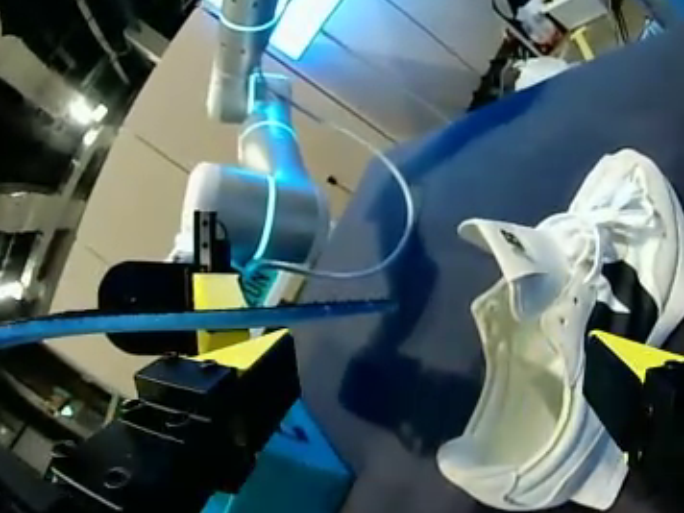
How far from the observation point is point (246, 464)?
8.3cm

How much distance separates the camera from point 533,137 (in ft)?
1.61

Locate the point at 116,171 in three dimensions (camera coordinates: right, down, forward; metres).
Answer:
(-1.386, -0.423, 2.144)

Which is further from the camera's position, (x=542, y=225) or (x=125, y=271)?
(x=125, y=271)

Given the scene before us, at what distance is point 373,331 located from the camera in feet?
2.11

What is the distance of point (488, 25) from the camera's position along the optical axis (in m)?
2.45

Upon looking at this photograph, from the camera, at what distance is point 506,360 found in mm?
251

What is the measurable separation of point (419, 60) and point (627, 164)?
2.44 m

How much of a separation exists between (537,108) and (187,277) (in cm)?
50.9

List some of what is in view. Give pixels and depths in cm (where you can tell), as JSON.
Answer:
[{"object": "shoe", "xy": [571, 350], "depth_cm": 19.0}, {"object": "insole", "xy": [160, 329]}]

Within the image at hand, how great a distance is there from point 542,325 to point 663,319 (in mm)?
99

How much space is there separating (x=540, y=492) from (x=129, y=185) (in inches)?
97.66

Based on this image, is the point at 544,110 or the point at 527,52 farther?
the point at 527,52

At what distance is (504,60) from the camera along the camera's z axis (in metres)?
2.45

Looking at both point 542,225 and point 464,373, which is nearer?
point 542,225

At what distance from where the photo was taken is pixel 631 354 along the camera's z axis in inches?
3.11

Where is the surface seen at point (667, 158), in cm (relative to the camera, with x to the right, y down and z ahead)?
(28.6, -7.8, 26.8)

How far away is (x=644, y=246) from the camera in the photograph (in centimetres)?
21.3
